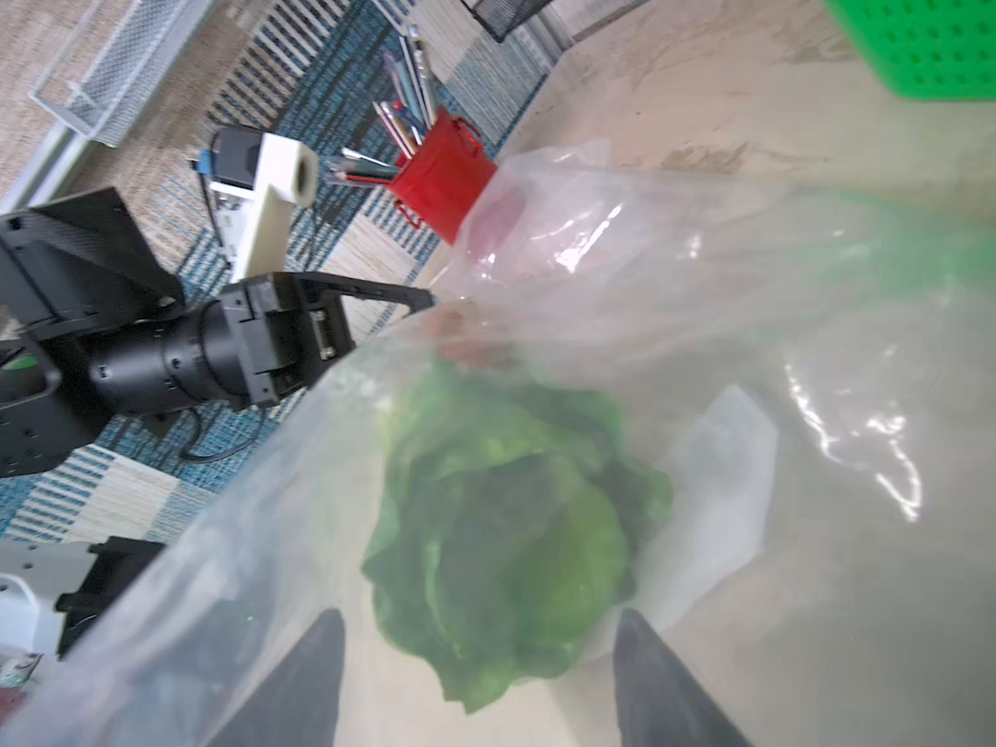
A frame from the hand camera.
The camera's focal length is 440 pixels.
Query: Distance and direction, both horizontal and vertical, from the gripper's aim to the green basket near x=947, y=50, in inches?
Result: right: 6 inches and up: 5 inches
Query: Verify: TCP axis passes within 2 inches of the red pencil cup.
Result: nope
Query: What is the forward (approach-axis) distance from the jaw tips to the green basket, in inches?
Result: 5 inches
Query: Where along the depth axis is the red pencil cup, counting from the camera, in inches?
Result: 16 inches
